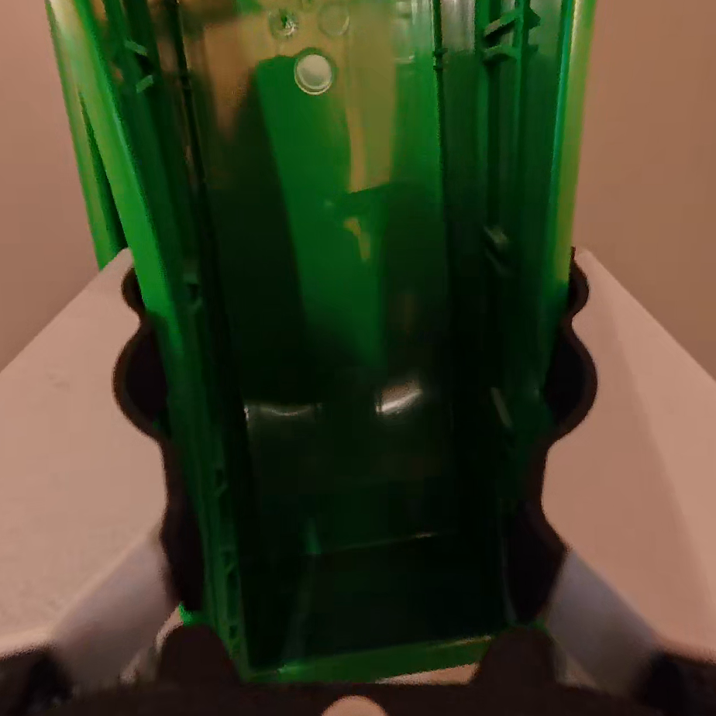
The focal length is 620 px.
distance from camera to the spot at column 262, row 56	0.17 m
d_depth(the spot at column 458, row 68, the spot at column 676, row 514)	0.08 m
the spot at column 316, row 391 range from camera	0.20 m
depth at the spot at column 180, row 345	0.12 m
